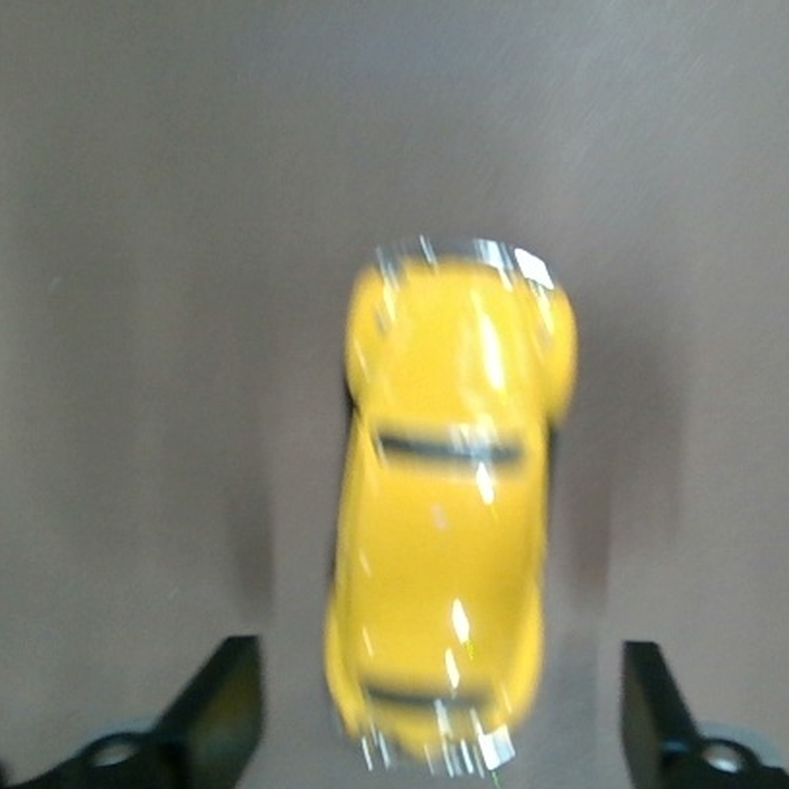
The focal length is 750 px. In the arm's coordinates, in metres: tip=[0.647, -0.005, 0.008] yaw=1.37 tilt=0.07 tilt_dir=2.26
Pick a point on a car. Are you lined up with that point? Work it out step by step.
Car: pixel (450, 531)
Spot straight below the gripper: (447, 668)
Error right in the picture ~ 0.002 m
Error up in the picture ~ 0.037 m
Picture right, in the arm's axes = (cos(yaw), sin(yaw)) = (cos(1.37), sin(1.37)) = (0.199, 0.980)
Picture up, in the arm's axes = (-sin(yaw), cos(yaw)) = (-0.980, 0.199)
Move = error right * picture right + error up * picture up = 0.002 * (0.199, 0.980) + 0.037 * (-0.980, 0.199) = (-0.036, 0.009) m
Goal = tip + move = (0.647, -0.005) + (-0.036, 0.009) = (0.611, 0.004) m
Distance to move = sqrt((-0.036)**2 + 0.009**2) = 0.037 m
Lined up (within 0.02 m)? 0.037 >= 0.02, so no
